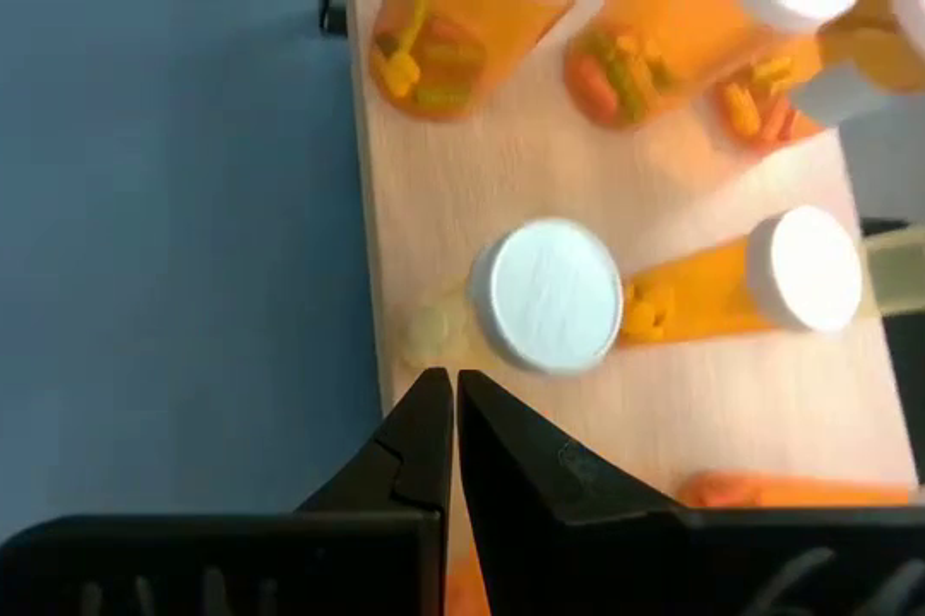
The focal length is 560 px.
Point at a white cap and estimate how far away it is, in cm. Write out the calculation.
Pixel: (545, 291)
Opposite edges: (515, 231), (584, 369)
Apparent size = √((584 − 515)² + (369 − 231)²) = 154 px
Real size ≈ 2.8 cm
Distance = focal length × real size ÷ apparent size = 560 × 2.8 ÷ 154 = 10.2 cm
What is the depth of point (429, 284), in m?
0.16
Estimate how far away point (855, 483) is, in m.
0.20
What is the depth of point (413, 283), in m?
0.15
